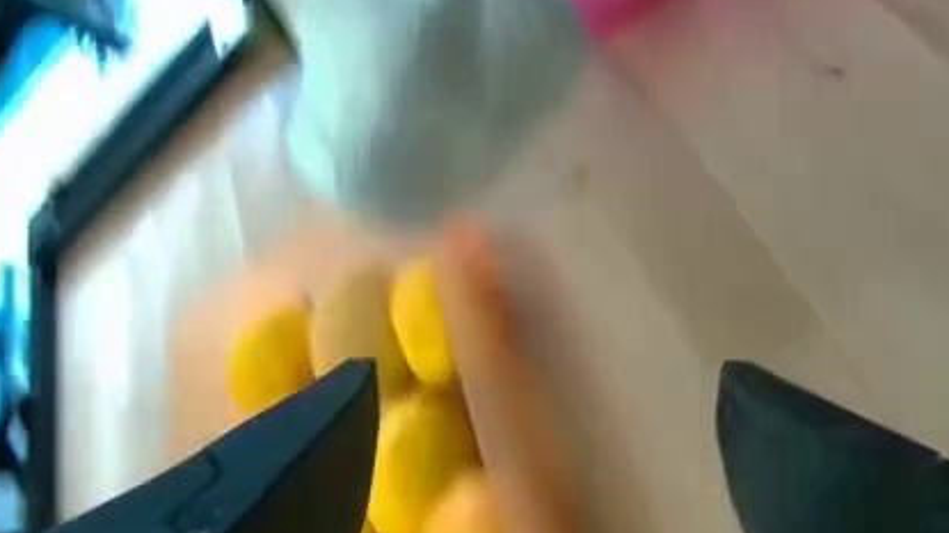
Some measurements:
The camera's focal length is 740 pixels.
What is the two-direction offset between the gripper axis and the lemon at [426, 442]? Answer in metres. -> 0.04 m to the left, 0.12 m down
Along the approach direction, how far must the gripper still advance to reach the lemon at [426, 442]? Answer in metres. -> About 0.17 m
